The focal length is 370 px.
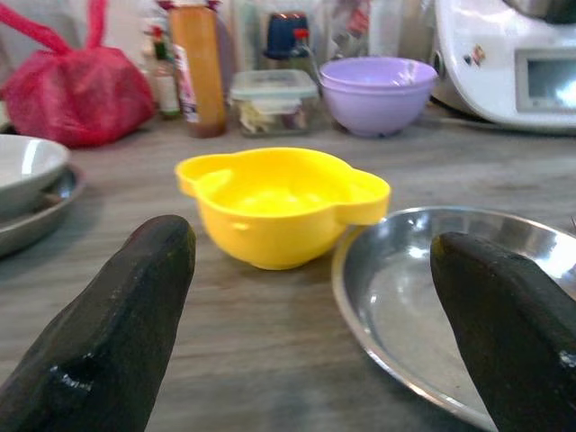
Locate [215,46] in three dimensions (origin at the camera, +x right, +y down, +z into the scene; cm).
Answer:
(-9.2, -20.7, 44.7)

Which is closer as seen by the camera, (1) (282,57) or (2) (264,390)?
(2) (264,390)

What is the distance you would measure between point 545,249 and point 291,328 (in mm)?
160

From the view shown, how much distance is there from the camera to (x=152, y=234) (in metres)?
0.084

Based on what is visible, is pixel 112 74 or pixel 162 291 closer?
pixel 162 291

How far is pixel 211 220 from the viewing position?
21.4 centimetres

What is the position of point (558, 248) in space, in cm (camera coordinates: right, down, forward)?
(15.8, 2.0, 21.4)

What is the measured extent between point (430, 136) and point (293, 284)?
1.079 ft

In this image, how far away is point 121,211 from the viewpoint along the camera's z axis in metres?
0.317

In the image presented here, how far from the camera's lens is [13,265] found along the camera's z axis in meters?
0.255

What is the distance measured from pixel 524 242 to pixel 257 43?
0.548m

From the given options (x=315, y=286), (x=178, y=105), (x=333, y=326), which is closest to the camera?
(x=333, y=326)

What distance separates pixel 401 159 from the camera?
0.407 m

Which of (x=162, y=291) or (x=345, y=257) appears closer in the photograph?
(x=162, y=291)

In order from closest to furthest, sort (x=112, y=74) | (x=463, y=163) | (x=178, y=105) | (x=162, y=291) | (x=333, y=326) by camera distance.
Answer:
(x=162, y=291) < (x=333, y=326) < (x=463, y=163) < (x=112, y=74) < (x=178, y=105)

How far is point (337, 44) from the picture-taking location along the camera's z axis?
0.615 meters

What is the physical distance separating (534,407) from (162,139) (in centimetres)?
49.0

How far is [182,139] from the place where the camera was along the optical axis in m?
0.483

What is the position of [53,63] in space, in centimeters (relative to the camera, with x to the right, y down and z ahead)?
(-28.3, -18.1, 43.3)

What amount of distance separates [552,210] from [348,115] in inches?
9.26

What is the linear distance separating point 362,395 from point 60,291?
19.5cm

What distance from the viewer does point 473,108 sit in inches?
17.93

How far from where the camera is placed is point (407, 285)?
22.1 cm
